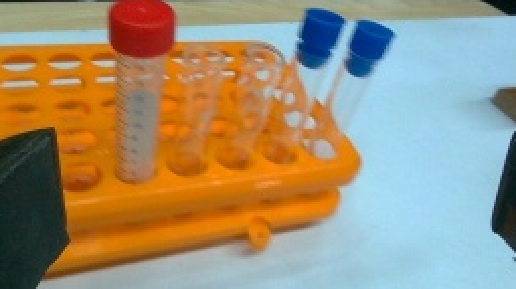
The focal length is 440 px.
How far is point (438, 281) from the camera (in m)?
0.227
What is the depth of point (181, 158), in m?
0.193
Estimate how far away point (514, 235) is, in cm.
7.9
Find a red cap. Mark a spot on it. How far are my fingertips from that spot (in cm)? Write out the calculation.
Where the fingertips would meet: pixel (274, 159), depth: about 11.4 cm
Red cap: pixel (140, 15), depth: about 13.5 cm
Forward = object depth - fingertip depth = 13.5 - 11.4 = 2.1 cm
Right of the fingertips: about -3.9 cm
Down from the fingertips: about -4.3 cm
Distance = sqrt(forward^2 + right^2 + down^2) = sqrt(2.1^2 + (-3.9)^2 + (-4.3)^2) = 6.2 cm
